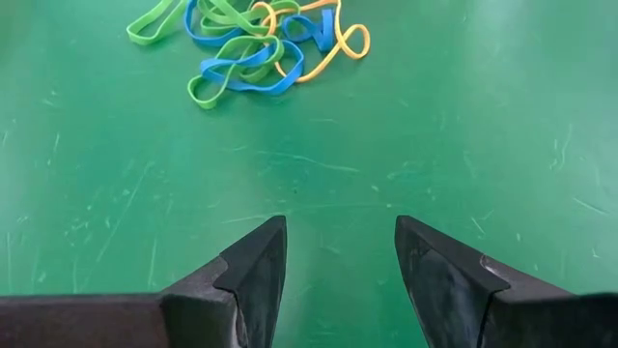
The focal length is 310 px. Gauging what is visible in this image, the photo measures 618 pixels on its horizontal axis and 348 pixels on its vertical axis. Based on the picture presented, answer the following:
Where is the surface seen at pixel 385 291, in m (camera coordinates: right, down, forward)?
(0.033, 0.051, 0.138)

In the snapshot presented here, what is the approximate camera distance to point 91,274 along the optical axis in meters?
0.154

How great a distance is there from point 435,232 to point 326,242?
69 millimetres

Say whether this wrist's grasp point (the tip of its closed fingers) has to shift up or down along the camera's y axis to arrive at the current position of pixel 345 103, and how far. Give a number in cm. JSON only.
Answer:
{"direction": "up", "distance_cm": 6.3}

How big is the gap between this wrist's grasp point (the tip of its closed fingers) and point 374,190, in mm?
57

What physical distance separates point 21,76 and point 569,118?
0.360 m

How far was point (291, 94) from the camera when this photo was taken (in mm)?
195

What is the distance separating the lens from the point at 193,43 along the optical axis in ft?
0.740

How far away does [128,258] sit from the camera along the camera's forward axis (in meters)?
0.156

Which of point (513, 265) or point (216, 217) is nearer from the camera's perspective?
point (513, 265)

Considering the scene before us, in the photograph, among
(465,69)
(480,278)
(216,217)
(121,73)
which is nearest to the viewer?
(480,278)

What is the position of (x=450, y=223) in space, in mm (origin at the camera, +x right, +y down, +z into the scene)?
(66, 22, 149)

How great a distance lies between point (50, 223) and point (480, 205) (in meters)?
0.226

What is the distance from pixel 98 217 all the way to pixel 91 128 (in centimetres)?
6.6

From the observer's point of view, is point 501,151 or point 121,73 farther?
point 121,73

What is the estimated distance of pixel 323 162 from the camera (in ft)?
0.560

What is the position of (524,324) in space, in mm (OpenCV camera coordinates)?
(34, 24, 50)

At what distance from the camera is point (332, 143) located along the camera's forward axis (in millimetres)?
176

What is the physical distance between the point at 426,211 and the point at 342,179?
0.045 m

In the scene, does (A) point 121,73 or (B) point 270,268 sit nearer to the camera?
(B) point 270,268

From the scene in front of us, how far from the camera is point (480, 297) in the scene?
0.061 meters

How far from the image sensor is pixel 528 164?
0.159 meters

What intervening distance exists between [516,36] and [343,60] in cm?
11.2

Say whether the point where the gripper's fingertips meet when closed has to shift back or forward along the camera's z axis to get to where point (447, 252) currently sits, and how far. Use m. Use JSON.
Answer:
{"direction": "back", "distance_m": 0.034}

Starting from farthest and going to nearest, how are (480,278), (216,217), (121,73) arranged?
(121,73), (216,217), (480,278)

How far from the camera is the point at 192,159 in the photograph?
18.0 centimetres

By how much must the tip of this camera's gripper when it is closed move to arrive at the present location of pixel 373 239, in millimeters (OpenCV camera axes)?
(19, 11, 40)
